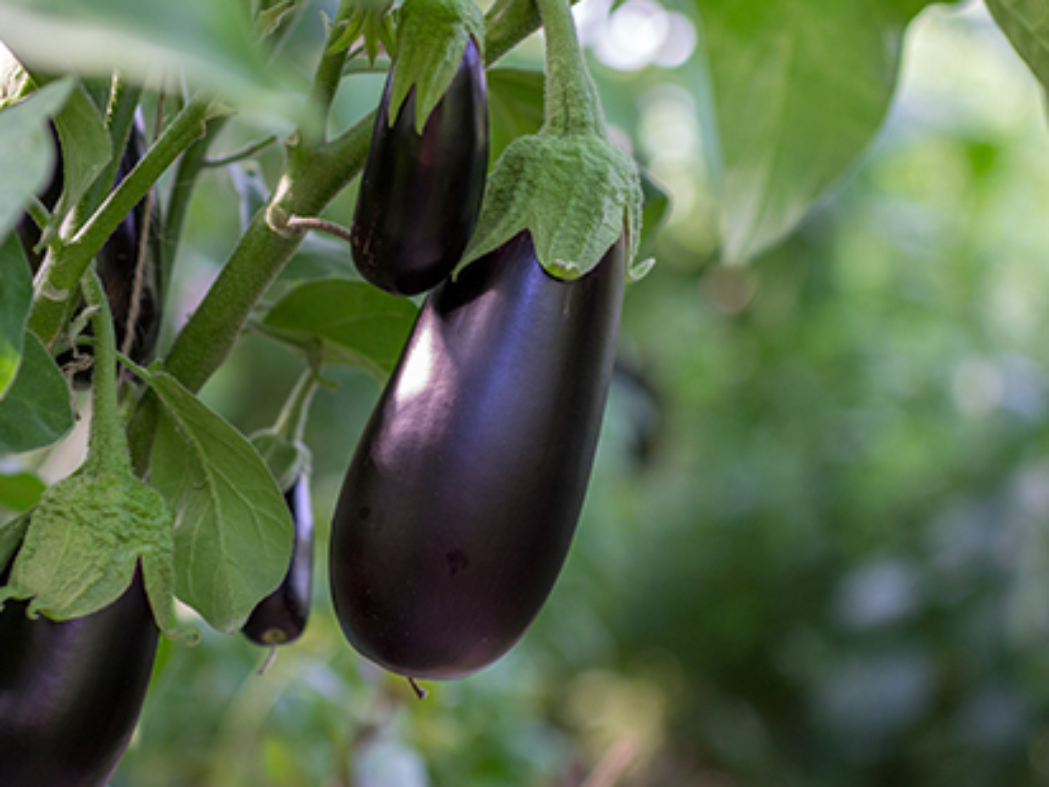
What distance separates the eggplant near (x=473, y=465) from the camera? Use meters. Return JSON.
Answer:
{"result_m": 0.508}
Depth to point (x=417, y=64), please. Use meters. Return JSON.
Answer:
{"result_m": 0.500}
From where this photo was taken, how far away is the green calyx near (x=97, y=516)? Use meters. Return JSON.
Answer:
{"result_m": 0.523}
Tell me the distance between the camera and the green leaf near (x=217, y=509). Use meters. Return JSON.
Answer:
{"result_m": 0.570}
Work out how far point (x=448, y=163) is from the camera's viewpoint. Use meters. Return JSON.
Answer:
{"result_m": 0.505}
